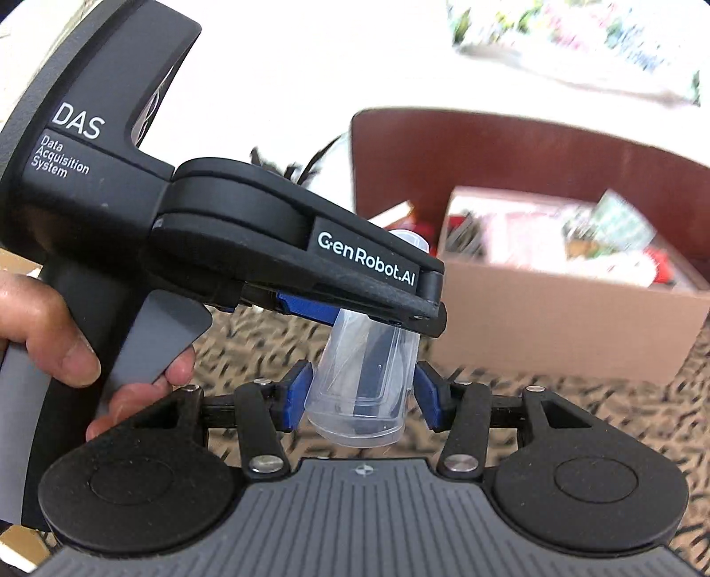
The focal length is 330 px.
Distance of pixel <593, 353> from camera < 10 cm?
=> No.
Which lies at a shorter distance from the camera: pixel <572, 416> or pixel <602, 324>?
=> pixel <572, 416>
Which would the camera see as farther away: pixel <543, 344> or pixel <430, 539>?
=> pixel <543, 344>
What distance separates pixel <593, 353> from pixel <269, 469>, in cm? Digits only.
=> 31.2
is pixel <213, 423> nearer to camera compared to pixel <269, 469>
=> No.
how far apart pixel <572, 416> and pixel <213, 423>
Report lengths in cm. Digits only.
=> 9.9
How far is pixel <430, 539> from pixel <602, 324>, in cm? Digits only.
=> 28.7
